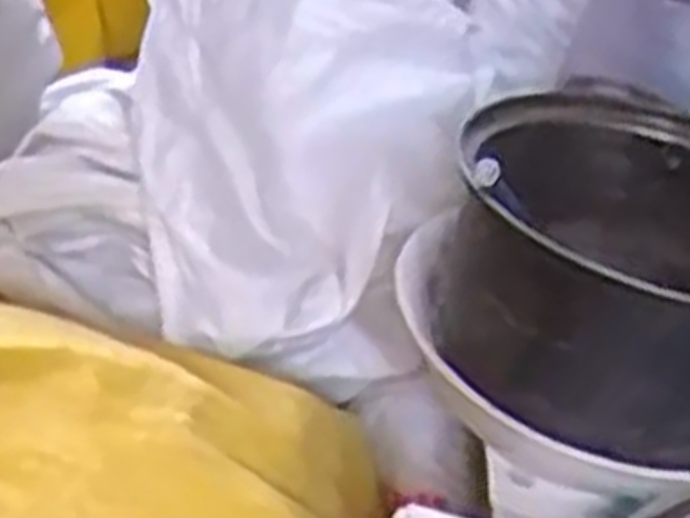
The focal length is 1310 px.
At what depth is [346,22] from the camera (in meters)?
0.642

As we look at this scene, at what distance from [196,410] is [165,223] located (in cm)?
11.1

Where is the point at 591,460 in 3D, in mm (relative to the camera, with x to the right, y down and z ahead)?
(97, 79, 511)

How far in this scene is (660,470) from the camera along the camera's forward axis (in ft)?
1.664

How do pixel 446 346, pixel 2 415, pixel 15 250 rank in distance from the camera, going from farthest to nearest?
pixel 15 250, pixel 446 346, pixel 2 415

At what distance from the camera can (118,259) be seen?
2.112 ft

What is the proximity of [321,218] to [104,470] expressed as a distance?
8.02 inches

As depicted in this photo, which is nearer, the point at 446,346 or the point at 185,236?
the point at 446,346

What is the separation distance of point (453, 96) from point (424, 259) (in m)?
0.096

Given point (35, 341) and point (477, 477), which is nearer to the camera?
point (35, 341)

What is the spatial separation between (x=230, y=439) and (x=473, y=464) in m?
0.152

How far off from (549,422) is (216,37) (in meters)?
0.246

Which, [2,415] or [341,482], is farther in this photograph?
[341,482]

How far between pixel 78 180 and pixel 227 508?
0.611 ft

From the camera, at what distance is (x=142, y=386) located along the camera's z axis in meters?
0.515

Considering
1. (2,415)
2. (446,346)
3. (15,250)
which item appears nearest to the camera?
(2,415)

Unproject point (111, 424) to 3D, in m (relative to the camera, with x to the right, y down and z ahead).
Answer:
(-0.090, 0.064, 0.501)

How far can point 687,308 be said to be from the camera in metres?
0.463

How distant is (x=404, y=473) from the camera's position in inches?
26.11

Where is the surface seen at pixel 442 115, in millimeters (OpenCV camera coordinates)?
(50, -73, 666)

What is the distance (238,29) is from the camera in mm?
626

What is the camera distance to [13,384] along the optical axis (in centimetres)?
48.4

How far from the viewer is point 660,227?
61.1 centimetres
